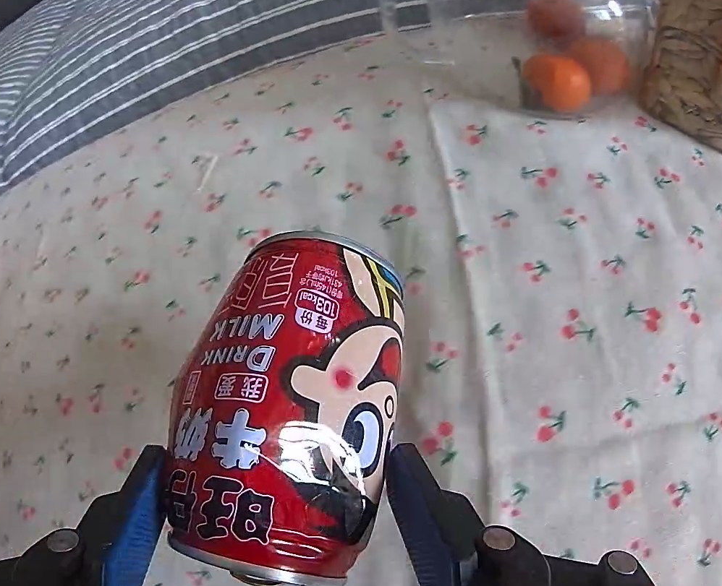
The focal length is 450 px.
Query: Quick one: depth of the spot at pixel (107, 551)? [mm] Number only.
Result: 60
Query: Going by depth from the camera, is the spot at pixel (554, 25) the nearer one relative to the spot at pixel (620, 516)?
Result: no
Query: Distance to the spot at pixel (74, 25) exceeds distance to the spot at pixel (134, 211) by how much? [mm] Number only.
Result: 108
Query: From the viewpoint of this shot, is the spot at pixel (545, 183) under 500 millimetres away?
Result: yes
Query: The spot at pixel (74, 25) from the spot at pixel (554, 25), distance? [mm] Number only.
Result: 494
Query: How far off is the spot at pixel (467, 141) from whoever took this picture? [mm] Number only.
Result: 226
